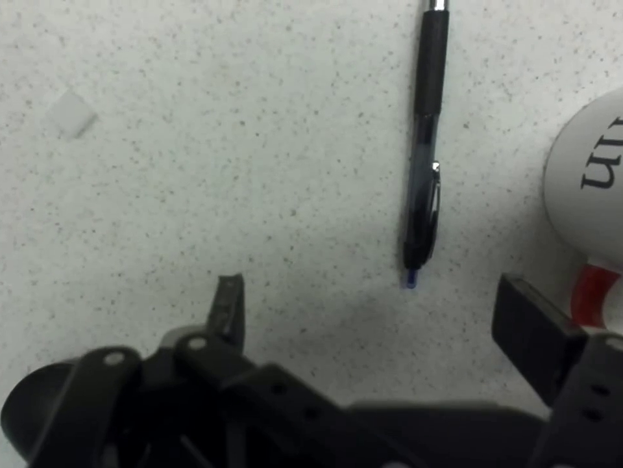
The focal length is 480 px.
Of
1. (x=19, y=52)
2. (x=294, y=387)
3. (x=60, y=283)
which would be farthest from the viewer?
(x=60, y=283)

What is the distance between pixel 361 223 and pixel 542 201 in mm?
88

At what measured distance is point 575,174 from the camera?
218mm

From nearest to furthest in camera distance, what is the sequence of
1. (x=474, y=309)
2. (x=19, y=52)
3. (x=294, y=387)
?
(x=294, y=387) < (x=19, y=52) < (x=474, y=309)

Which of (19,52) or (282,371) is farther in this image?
(19,52)

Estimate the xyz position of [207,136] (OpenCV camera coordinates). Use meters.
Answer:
(-0.048, -0.045, 0.216)

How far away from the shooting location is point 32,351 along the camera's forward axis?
9.16 inches

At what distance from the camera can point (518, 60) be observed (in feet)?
0.727

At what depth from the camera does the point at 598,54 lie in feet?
0.736

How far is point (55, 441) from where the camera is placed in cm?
8.2

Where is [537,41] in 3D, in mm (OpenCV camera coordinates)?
(100, -86, 220)

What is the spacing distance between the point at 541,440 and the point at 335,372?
17.8 centimetres

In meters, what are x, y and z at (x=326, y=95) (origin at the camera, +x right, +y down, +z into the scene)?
(0.006, -0.062, 0.217)

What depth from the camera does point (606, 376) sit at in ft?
0.333

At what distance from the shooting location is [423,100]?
21.5 cm

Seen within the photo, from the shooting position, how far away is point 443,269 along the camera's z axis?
24.3 centimetres

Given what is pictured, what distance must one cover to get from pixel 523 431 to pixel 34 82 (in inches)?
8.76

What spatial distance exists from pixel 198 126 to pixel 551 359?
164 millimetres

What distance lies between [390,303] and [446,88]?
106 millimetres

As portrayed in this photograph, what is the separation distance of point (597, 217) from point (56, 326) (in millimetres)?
255

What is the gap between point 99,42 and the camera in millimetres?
202

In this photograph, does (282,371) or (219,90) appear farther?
(219,90)

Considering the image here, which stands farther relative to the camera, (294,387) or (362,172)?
(362,172)
